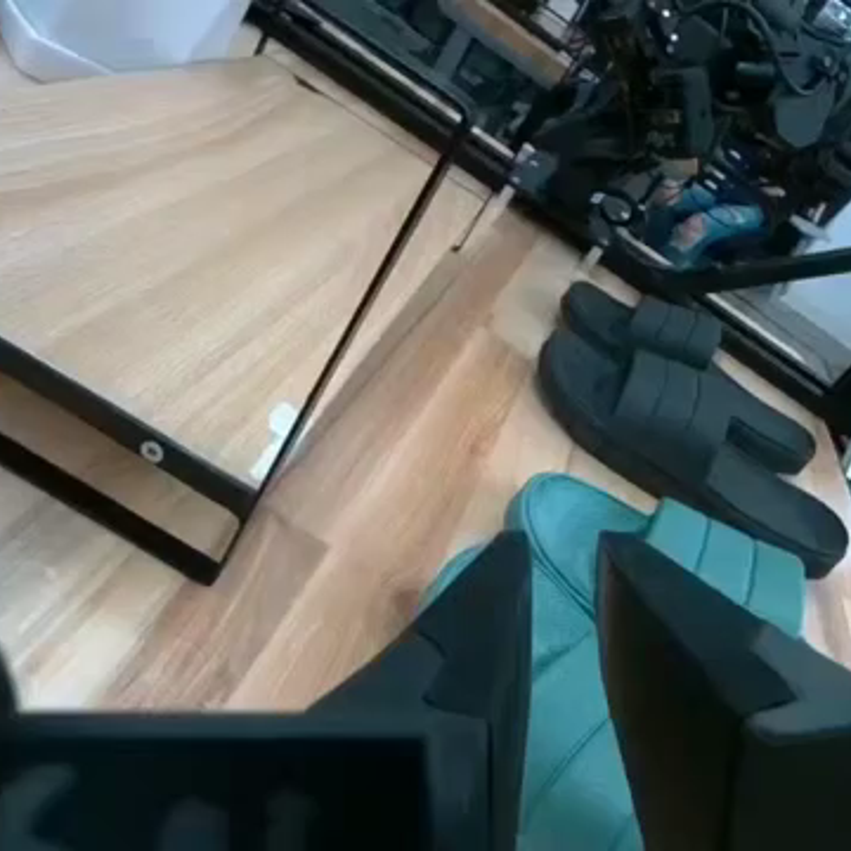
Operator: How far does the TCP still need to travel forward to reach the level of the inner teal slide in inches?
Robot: 3.5in
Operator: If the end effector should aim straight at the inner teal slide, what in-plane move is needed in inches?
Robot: right by 0.5in and down by 5.2in
